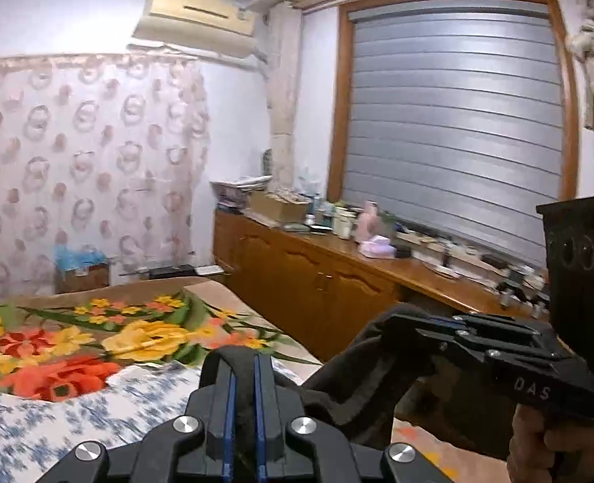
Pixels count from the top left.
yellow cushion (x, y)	no yellow cushion in this image
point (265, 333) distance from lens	1.17 meters
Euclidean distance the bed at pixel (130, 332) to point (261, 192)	1.28 meters
